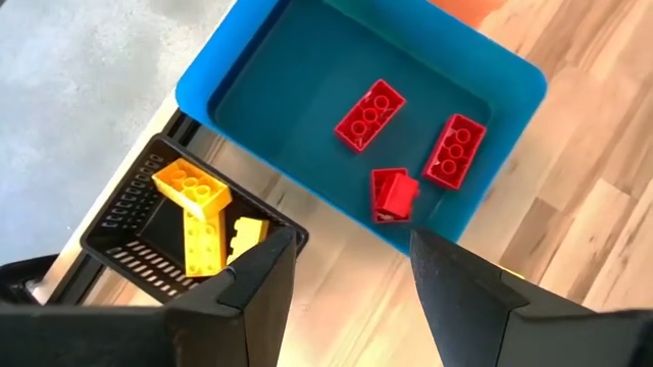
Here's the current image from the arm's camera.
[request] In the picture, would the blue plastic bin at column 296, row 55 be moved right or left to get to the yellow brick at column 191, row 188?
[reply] left
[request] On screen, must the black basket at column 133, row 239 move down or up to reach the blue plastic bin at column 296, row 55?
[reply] up
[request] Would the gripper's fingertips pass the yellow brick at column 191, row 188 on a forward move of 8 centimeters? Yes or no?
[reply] no
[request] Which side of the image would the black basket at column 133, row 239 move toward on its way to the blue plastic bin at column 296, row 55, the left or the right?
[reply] right
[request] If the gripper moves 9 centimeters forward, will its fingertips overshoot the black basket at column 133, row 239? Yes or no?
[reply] no
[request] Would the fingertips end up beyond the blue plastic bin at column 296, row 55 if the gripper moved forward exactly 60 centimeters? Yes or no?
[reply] yes
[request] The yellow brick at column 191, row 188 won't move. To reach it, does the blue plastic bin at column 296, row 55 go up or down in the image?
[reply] down
